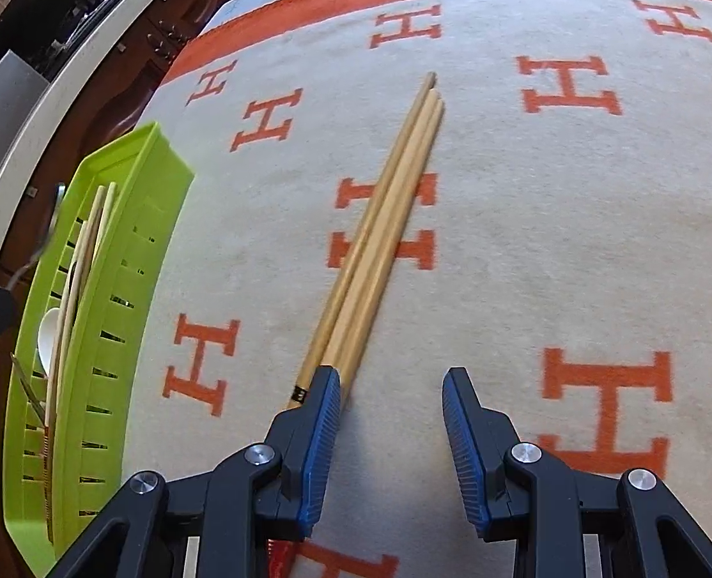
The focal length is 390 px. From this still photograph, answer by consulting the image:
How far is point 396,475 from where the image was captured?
4.91 inches

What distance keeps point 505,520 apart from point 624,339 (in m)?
0.08

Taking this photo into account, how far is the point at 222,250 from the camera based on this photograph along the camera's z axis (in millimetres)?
200

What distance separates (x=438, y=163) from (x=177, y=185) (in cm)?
16.5

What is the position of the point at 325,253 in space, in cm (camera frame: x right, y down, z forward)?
(-1.4, -1.5, 17.0)

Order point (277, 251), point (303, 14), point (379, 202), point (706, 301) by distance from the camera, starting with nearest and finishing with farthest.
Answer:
point (706, 301) < point (379, 202) < point (277, 251) < point (303, 14)

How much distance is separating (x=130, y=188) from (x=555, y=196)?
213 mm

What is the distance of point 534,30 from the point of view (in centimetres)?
16.9

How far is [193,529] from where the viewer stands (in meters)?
0.07

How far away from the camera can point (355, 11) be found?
24.4 centimetres

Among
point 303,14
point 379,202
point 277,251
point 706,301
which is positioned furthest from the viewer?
point 303,14

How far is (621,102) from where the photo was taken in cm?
13.4

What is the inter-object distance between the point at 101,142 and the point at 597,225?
54.8cm

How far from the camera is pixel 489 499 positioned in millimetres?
69

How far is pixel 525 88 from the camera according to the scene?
0.518ft

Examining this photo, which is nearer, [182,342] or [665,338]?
[665,338]

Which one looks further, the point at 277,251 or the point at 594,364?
the point at 277,251

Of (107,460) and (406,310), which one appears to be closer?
(406,310)

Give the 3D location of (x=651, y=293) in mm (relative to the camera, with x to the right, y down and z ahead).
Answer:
(102, 2, 108)

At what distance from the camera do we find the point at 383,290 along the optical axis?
0.15 meters

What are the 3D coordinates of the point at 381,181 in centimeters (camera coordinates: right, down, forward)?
(1.1, -4.6, 16.5)

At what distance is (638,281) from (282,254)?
0.491 feet

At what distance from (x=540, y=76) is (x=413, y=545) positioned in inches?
8.29
